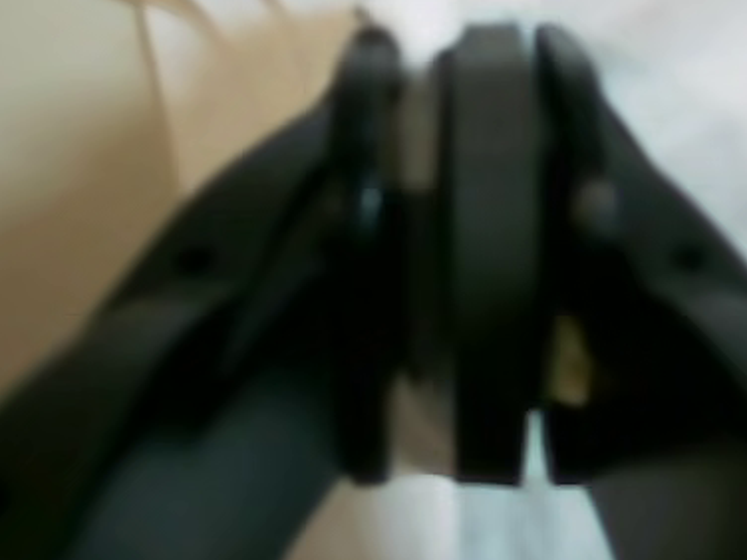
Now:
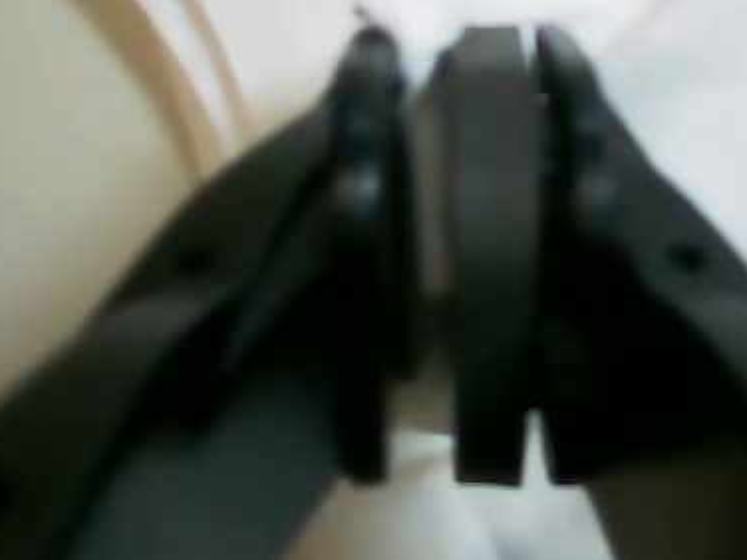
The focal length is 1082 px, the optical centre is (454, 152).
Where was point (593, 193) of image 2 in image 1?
on the gripper
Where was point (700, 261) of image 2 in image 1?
on the gripper
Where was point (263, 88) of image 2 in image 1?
hidden
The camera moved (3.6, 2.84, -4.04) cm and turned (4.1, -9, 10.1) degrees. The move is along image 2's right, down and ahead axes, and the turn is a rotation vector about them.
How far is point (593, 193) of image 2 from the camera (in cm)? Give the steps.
Match in image 1: it moves with the camera, so can't triangulate
Depth by eye: about 9.5 cm
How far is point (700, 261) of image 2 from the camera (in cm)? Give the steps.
Match in image 1: it moves with the camera, so can't triangulate
Depth by eye: about 8.8 cm
